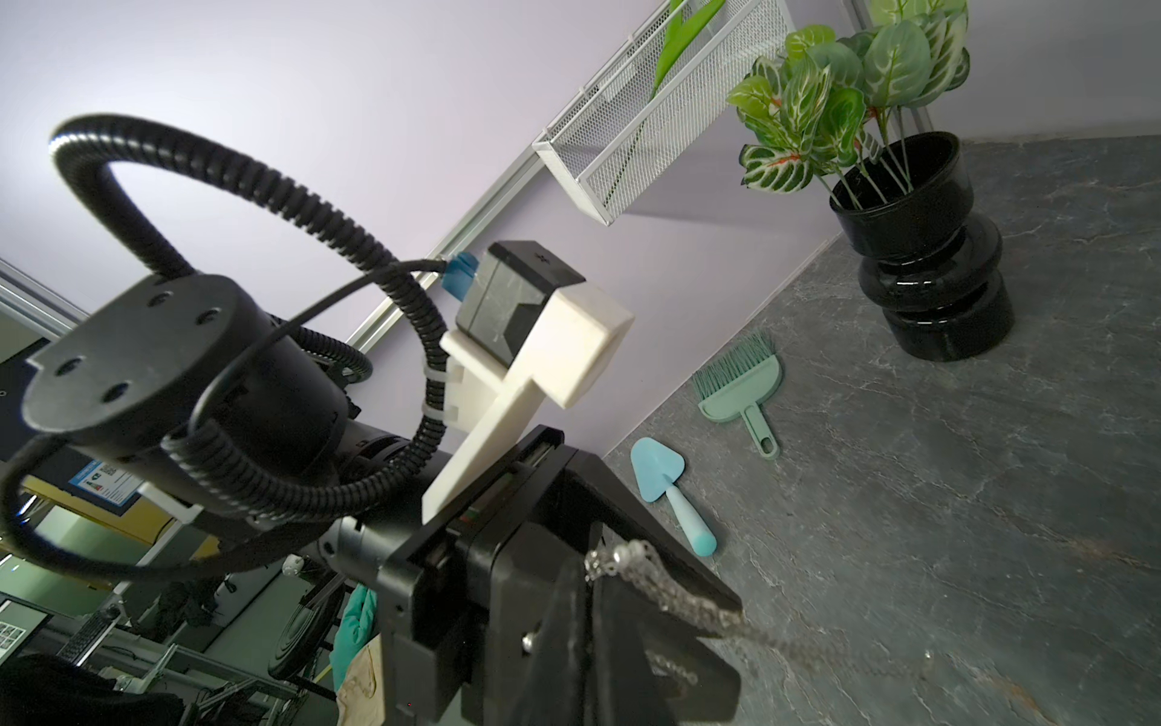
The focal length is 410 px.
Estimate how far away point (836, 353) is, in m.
0.482
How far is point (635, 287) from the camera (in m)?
0.621
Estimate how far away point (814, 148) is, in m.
0.324
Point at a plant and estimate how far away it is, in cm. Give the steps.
Position in the image: (808, 97)
Edges: (730, 104), (927, 104)
Span in the image = 927 - 730 = 197 px
Actual span ≈ 15.5 cm
Distance = focal length · actual span / span in the image = 410 · 15.5 / 197 = 32.3 cm
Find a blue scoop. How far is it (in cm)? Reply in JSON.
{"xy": [659, 464], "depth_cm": 54.9}
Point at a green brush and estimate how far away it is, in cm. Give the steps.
Position in the image: (739, 379)
Edges: (698, 394), (769, 396)
Span in the image = √((769 - 698)² + (396 - 394)²) = 71 px
Actual span ≈ 9.9 cm
Distance = focal length · actual span / span in the image = 410 · 9.9 / 71 = 57.2 cm
